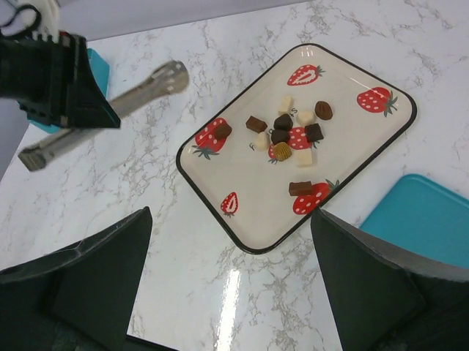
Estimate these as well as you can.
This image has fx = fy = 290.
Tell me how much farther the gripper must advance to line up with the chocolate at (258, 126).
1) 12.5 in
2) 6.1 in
1
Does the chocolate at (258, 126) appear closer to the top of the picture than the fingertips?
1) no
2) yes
2
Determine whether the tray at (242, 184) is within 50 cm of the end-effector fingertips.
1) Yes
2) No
1
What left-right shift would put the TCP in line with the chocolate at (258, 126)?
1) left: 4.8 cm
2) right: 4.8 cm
2
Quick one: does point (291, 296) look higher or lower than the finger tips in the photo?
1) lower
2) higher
1
